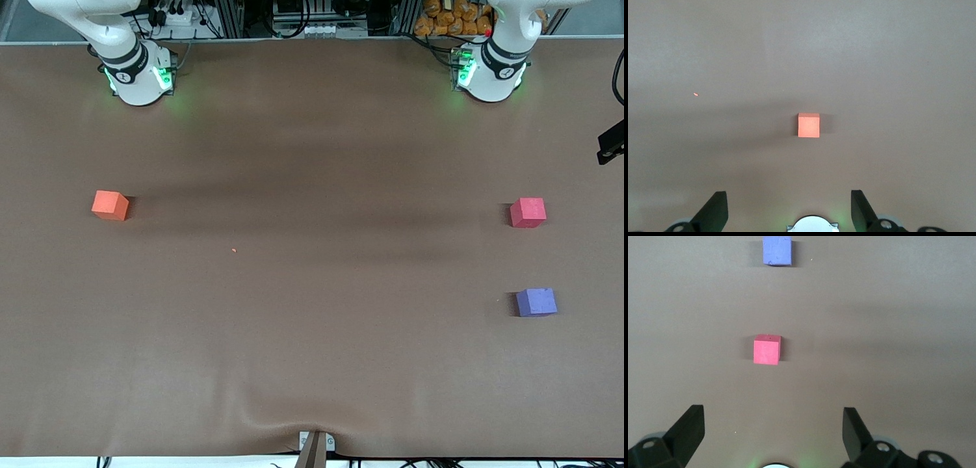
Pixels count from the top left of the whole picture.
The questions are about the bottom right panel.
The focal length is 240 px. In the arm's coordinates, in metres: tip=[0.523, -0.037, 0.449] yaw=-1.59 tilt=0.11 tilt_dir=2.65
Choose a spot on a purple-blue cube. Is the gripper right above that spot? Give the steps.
Purple-blue cube: at (777, 250)
Where the gripper would land: (793, 322)
Gap right in the picture ~ -0.030 m
Gap up in the picture ~ 0.169 m
Picture right, in the arm's axes = (cos(yaw), sin(yaw)) = (cos(-1.59), sin(-1.59)) = (-0.019, -1.000)
Picture up, in the arm's axes = (-sin(yaw), cos(yaw)) = (1.000, -0.019)
Move = gap right * picture right + gap up * picture up = -0.030 * (-0.019, -1.000) + 0.169 * (1.000, -0.019) = (0.170, 0.027) m
New position = tip + move = (0.523, -0.037) + (0.170, 0.027) = (0.693, -0.010) m
Distance to move = sqrt(0.170**2 + 0.027**2) = 0.172 m
Lined up (within 0.02 m)? 0.172 >= 0.02, so no
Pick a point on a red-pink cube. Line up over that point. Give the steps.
Red-pink cube: at (767, 350)
Where the gripper would land: (793, 322)
Gap right in the picture ~ -0.064 m
Gap up in the picture ~ -0.058 m
Picture right, in the arm's axes = (cos(yaw), sin(yaw)) = (cos(-1.59), sin(-1.59)) = (-0.019, -1.000)
Picture up, in the arm's axes = (-sin(yaw), cos(yaw)) = (1.000, -0.019)
Move = gap right * picture right + gap up * picture up = -0.064 * (-0.019, -1.000) + (-0.058) * (1.000, -0.019) = (-0.057, 0.065) m
New position = tip + move = (0.523, -0.037) + (-0.057, 0.065) = (0.466, 0.028) m
Distance to move = sqrt((-0.057)**2 + 0.065**2) = 0.086 m
Already lined up (within 0.02 m)? 0.086 >= 0.02, so no
